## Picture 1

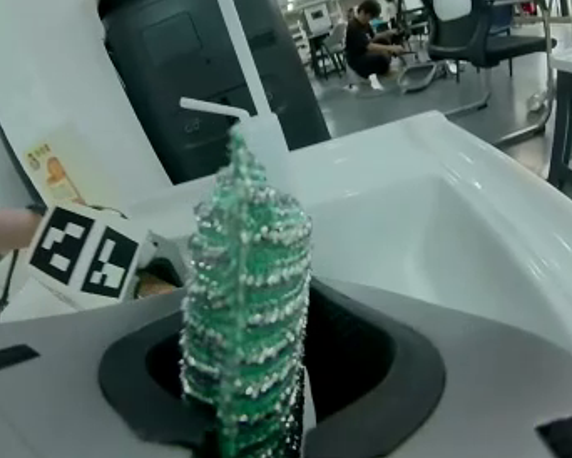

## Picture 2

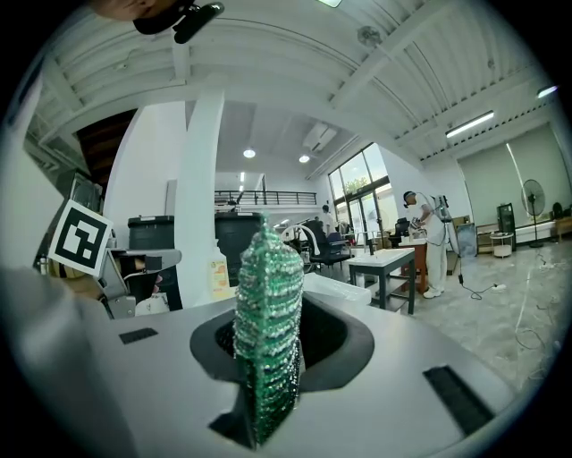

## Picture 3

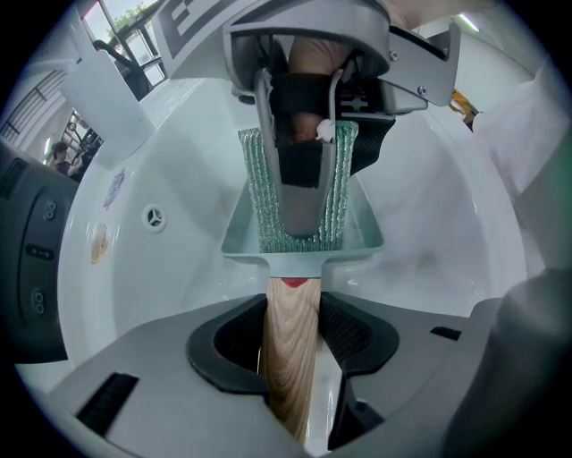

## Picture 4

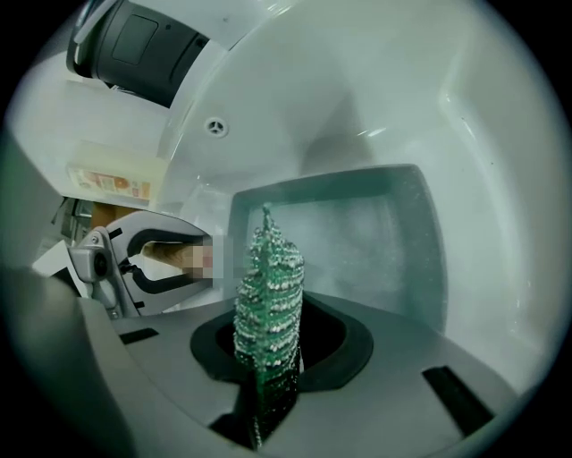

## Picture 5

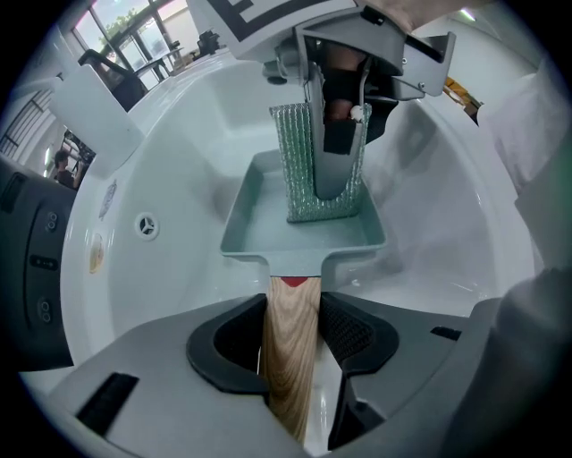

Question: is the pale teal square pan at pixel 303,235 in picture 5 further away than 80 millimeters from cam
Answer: yep

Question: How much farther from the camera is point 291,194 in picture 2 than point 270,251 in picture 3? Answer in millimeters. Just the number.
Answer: 6517

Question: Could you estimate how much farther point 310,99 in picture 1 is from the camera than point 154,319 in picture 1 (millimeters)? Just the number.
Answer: 638

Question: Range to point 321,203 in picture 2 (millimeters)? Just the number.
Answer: 6696

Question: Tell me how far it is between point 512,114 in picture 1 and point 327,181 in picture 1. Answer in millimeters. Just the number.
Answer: 1381

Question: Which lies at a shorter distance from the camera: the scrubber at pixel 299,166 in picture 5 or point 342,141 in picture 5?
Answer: point 342,141 in picture 5

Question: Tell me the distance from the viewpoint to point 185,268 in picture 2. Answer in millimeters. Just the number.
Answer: 651

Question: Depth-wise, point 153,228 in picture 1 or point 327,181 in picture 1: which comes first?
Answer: point 327,181 in picture 1

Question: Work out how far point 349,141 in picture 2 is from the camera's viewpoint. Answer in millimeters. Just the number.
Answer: 4306

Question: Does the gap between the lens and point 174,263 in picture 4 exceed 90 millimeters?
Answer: yep

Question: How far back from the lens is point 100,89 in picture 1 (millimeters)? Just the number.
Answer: 459

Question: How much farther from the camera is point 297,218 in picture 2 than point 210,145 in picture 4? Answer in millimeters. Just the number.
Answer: 6443

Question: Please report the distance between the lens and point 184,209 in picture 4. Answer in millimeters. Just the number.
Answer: 238

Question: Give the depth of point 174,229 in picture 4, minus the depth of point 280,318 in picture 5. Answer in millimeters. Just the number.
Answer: 41

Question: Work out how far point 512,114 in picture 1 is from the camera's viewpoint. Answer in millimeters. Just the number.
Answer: 963

